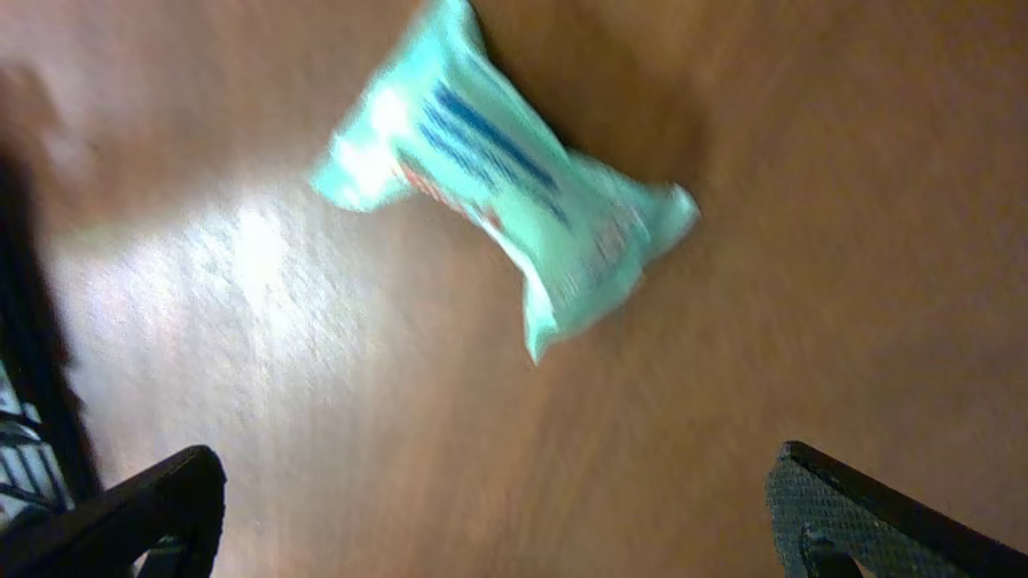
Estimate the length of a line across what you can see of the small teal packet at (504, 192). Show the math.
Actual size ≈ 11.9 cm
Endpoints: (373, 79), (626, 299)
Size in the image = √((626 - 373)² + (299 - 79)²) = 335 px
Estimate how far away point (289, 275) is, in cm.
26.4
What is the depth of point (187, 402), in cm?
33.5
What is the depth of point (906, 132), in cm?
17.8
